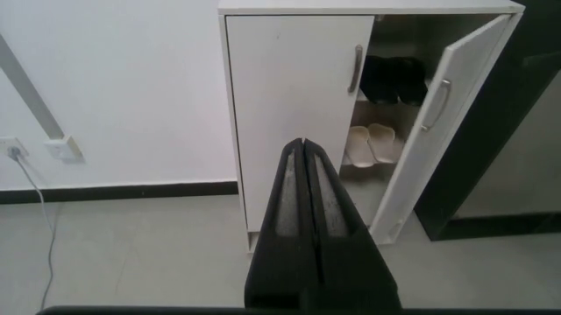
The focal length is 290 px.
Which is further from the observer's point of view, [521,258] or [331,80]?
[521,258]

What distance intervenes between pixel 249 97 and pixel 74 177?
0.771 m

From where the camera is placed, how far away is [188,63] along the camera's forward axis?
0.708m

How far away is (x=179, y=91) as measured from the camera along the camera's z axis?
2.483ft

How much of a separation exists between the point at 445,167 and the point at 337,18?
60.7 centimetres

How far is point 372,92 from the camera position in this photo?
592mm

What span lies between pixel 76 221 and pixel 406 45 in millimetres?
1135

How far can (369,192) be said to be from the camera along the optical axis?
90.4 centimetres

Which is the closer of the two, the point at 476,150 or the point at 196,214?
the point at 476,150

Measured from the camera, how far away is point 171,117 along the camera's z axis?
80.8 centimetres

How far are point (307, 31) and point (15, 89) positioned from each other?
0.743 m

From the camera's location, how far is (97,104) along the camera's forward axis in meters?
0.765

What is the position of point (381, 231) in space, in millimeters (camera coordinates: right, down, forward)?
(292, 201, 806)

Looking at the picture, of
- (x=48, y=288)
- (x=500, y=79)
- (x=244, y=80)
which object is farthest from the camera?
(x=48, y=288)

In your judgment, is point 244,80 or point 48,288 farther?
point 48,288

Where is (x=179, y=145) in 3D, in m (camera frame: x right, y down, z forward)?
(-0.303, -0.045, 0.878)

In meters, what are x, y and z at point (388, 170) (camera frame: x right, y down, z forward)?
(0.347, 0.031, 0.898)

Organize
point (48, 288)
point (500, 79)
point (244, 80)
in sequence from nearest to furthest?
point (244, 80), point (500, 79), point (48, 288)

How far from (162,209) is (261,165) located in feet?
1.792

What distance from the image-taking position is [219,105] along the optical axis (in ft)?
2.607

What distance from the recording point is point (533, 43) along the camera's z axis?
1.830 feet

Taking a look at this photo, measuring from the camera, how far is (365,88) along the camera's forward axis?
0.602 m

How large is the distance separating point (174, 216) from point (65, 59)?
0.543 metres
